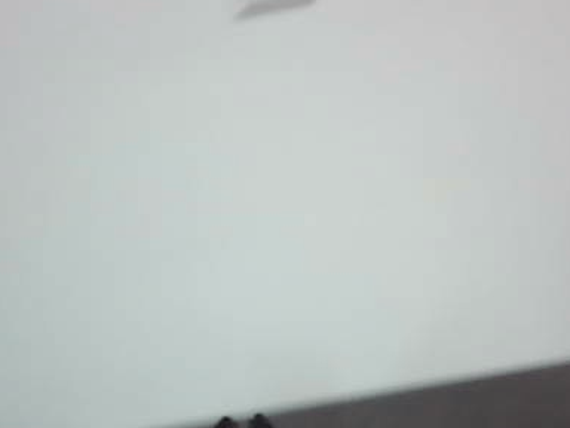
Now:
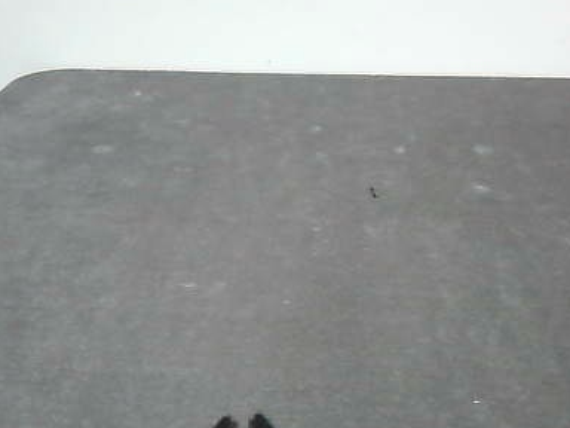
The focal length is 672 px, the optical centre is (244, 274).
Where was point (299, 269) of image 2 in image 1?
out of view
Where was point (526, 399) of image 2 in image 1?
out of view
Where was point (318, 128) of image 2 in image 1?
out of view
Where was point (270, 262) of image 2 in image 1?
out of view
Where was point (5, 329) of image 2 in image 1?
out of view
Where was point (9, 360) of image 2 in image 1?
out of view
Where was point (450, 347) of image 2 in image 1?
out of view
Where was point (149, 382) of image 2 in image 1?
out of view
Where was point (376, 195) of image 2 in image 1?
out of view
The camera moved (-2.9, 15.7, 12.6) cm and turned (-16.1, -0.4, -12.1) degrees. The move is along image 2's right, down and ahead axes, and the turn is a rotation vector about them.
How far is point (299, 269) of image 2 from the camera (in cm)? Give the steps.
In image 1: out of view, so can't triangulate
Estimated depth ≈ 38.7 cm
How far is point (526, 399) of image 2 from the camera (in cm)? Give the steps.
In image 1: out of view, so can't triangulate
Estimated depth ≈ 30.0 cm
